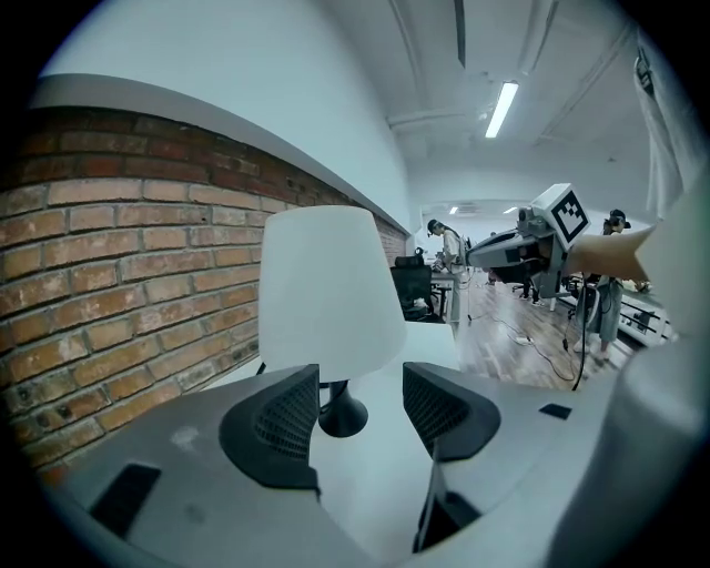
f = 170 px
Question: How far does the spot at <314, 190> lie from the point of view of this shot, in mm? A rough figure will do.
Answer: About 746mm

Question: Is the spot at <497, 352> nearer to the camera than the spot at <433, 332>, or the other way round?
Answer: The spot at <433, 332>

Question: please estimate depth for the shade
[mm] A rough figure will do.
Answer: About 154mm

